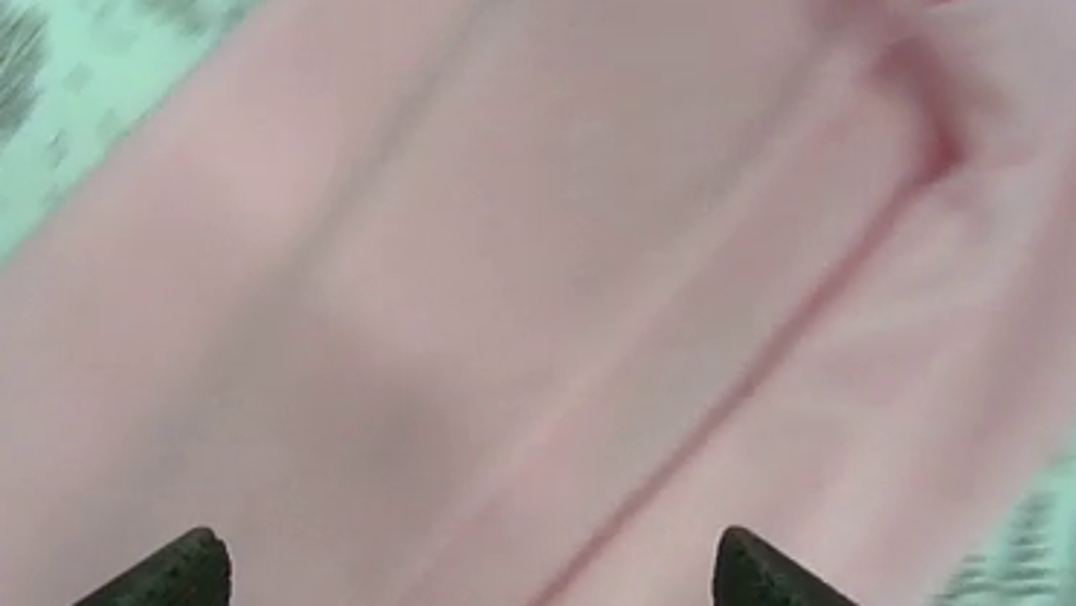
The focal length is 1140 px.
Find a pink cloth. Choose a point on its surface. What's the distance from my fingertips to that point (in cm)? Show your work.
Where the fingertips would meet: pixel (466, 556), depth ~ 14.9 cm
Pink cloth: pixel (738, 137), depth ~ 29.0 cm
Ahead = object depth - fingertip depth = 29.0 - 14.9 = 14.1 cm
Right of the fingertips ~ 6.8 cm
Down from the fingertips ~ -8.9 cm
Total distance = sqrt(ahead**2 + right**2 + down**2) = sqrt(14.1**2 + 6.8**2 + (-8.9)**2) = 18.0 cm
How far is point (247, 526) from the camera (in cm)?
29.0
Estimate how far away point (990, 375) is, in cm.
29.9
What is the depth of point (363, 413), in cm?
29.0
